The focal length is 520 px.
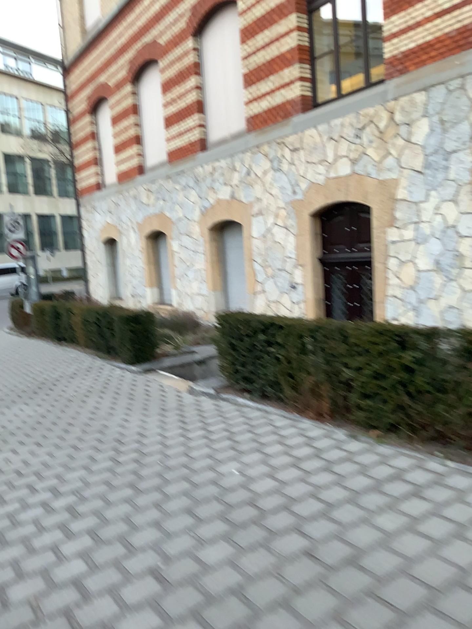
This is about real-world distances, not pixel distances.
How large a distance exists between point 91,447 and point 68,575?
200 cm

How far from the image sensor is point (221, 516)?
287 centimetres

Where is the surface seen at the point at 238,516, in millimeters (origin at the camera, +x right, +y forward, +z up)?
(19, 2848, -1137)

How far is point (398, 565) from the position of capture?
226 cm

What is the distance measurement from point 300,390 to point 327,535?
6.73 feet

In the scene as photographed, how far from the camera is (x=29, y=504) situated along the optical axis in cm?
336

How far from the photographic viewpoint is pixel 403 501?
2.81 meters

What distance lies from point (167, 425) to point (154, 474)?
1.07 meters

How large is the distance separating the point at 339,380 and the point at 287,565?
1983 millimetres

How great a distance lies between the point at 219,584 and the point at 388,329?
2191 mm

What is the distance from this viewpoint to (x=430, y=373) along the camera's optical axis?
3529mm

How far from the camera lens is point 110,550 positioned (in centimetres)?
264

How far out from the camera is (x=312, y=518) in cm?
272

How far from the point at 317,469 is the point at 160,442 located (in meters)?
1.43

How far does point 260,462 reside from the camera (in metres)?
3.54

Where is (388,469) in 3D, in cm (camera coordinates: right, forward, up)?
(94, 320, -99)

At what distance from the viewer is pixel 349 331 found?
4.04m

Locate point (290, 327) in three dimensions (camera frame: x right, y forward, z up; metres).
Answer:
(0.49, 4.63, -0.17)
